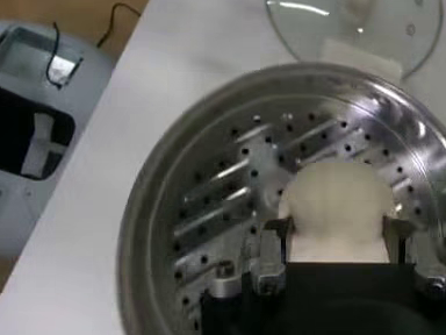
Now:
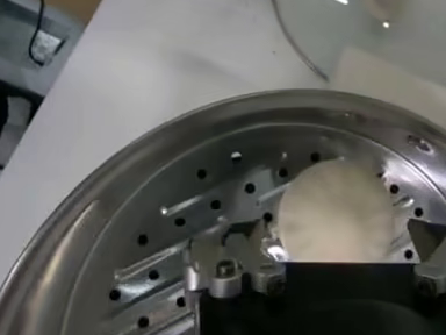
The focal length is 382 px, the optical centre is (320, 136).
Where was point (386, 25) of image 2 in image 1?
[360, 30]
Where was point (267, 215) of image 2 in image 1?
[281, 158]
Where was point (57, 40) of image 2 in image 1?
[71, 63]
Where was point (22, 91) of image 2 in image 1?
[46, 108]
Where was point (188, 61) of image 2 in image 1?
[207, 63]
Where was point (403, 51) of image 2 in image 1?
[373, 48]
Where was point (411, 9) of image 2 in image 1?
[377, 15]
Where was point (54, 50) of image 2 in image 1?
[69, 72]
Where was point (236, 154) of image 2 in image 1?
[256, 116]
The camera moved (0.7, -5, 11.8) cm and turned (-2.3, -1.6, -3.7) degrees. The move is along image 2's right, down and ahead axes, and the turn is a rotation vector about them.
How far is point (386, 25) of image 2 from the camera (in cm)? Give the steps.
In image 1: (360, 30)
Lens distortion: small
Without the rotation = (360, 30) rotated by (2.3, 1.6, 3.7) degrees = (379, 16)
Parallax in y = 16 - 25 = -9 px, too small to triangulate
Estimated depth ≈ 44.7 cm
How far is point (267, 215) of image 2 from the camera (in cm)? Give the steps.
In image 1: (281, 158)
Lens distortion: small
Without the rotation = (281, 158) rotated by (2.3, 1.6, 3.7) degrees = (291, 140)
Parallax in y = 140 - 215 = -75 px
Pixels from centre = 140 - 136 = 4 px
Depth = (focal length × move down - pixels from centre × move ahead) / parallax = (382 × (-5) - 4 × 11.8) / (-75) = (-1910 - 47.2) / (-75) = -1957.2 / (-75) = 26.1 cm
